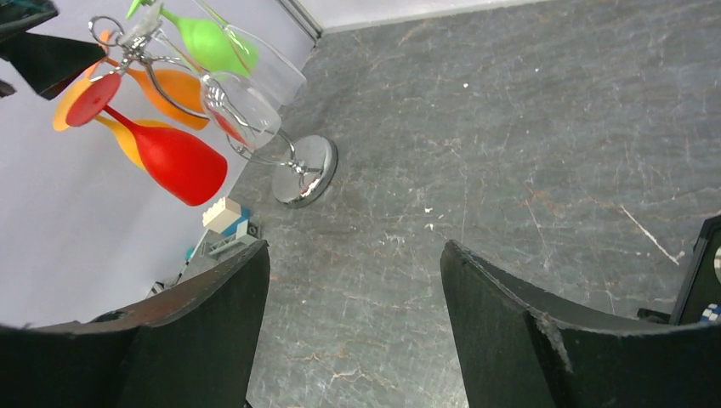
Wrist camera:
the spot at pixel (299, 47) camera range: 931 mm.
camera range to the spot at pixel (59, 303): 720 mm.
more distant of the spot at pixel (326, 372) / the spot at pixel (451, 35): The spot at pixel (451, 35).
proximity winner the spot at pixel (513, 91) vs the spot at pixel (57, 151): The spot at pixel (513, 91).
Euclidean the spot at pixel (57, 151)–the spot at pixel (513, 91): 774 mm.
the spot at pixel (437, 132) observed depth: 532 mm.
